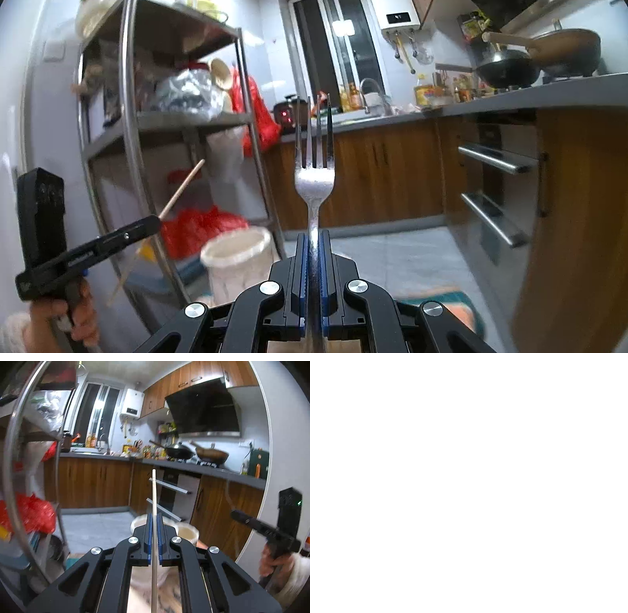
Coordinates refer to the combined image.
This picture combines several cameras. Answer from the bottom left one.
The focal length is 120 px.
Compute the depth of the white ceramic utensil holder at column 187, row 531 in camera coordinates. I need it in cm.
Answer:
Somewhere near 28.3 centimeters.
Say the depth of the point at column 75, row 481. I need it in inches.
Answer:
47.7 inches.
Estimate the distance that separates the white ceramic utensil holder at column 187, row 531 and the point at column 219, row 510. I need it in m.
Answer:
It comes to 0.447 meters.
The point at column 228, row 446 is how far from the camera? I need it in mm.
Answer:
Roughly 1018 millimeters from the viewpoint.
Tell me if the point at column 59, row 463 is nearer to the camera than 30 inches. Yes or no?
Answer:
no
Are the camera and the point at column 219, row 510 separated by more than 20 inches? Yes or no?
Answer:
yes
